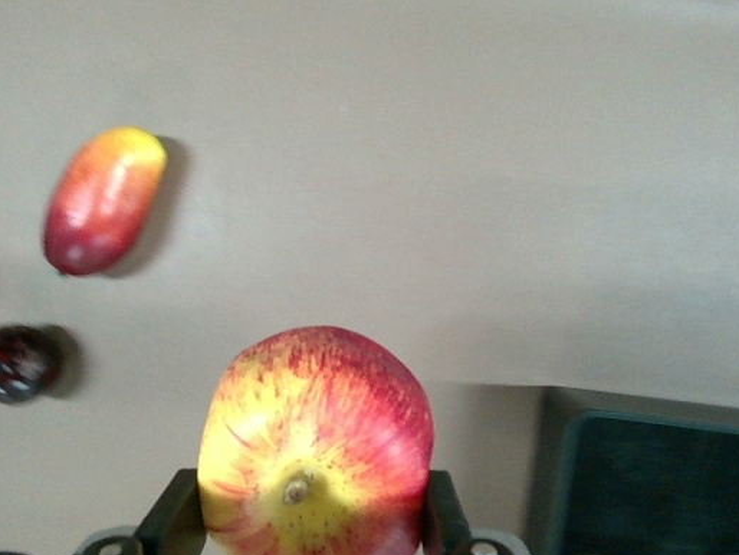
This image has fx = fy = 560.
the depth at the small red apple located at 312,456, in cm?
13.2 cm, roughly.
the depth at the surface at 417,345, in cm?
42.2 cm, roughly.
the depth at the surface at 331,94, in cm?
42.1 cm, roughly.
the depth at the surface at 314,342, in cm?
14.7 cm, roughly.
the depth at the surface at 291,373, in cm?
13.9 cm, roughly.
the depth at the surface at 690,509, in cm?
41.1 cm, roughly.
